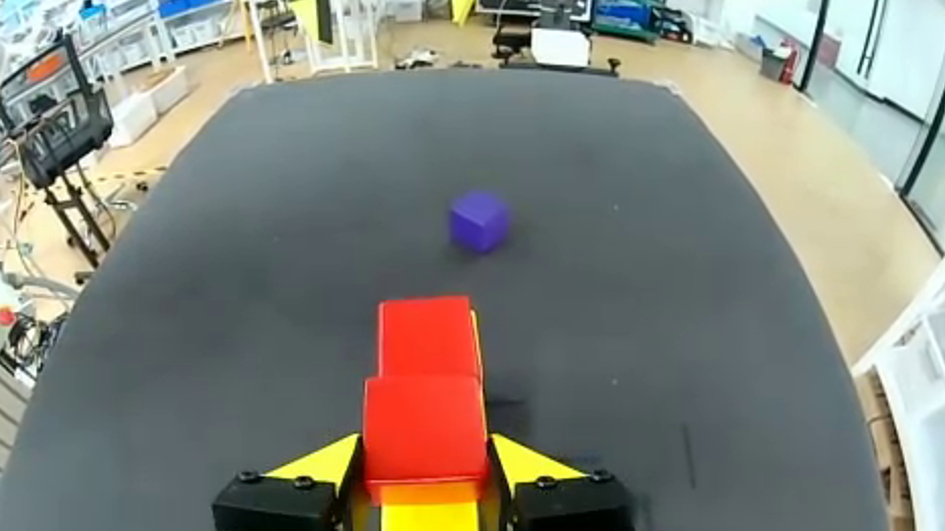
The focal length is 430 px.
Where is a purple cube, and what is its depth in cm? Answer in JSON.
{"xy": [479, 217], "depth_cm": 30.1}
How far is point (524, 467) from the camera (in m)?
0.09
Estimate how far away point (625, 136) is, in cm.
42.7
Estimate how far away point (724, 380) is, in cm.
23.3
